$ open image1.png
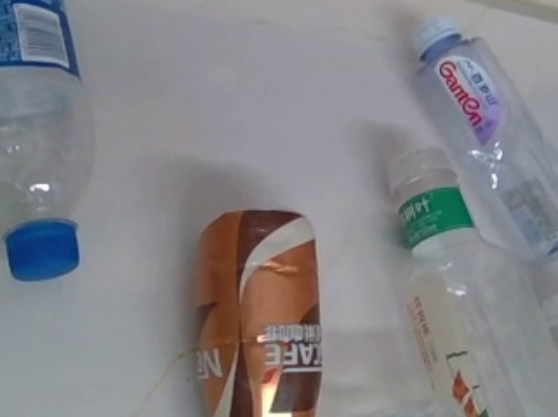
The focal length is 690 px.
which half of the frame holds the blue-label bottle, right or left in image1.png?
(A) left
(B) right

A

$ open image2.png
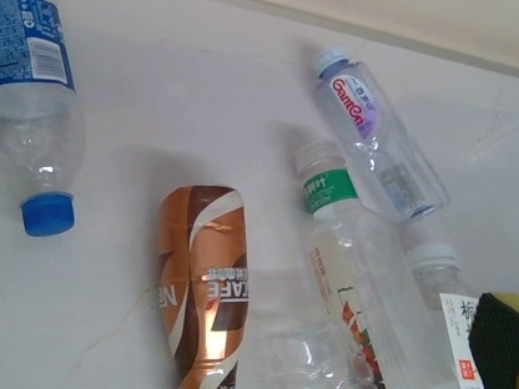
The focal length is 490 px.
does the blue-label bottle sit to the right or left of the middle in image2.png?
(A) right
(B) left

B

